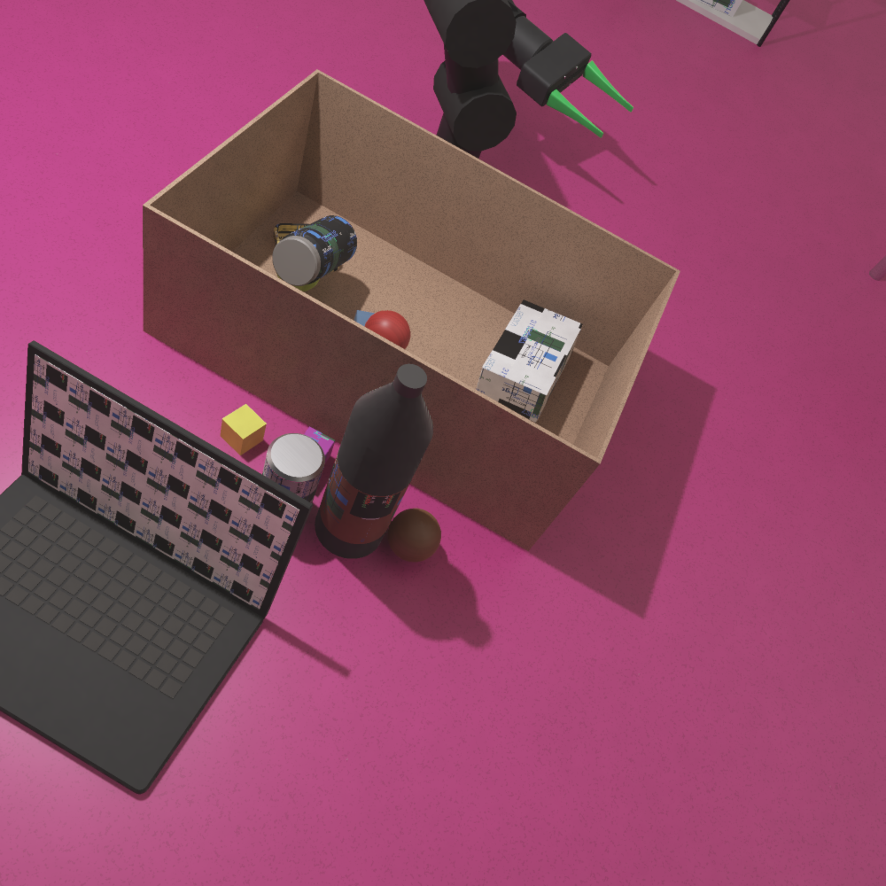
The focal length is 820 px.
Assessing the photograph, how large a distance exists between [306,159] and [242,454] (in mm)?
530

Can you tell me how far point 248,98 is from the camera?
4.779ft

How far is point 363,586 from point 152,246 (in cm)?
48.2

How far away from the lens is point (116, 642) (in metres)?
0.863

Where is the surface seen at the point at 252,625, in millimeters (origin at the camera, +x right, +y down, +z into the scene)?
(-214, 205, 915)

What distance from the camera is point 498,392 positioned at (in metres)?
1.187

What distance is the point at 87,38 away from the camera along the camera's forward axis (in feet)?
4.662

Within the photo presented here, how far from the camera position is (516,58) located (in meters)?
1.453

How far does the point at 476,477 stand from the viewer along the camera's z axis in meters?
1.030

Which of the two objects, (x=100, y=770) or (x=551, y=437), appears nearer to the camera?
(x=100, y=770)

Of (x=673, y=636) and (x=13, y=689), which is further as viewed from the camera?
(x=673, y=636)

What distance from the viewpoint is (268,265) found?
1.242 meters

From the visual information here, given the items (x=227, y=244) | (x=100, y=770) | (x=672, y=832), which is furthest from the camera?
(x=227, y=244)

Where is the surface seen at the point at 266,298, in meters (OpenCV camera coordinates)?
(-0.208, -0.170, 0.960)

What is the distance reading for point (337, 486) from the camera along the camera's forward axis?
0.913 m

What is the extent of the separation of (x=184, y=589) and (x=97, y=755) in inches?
7.44

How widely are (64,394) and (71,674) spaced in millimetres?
285
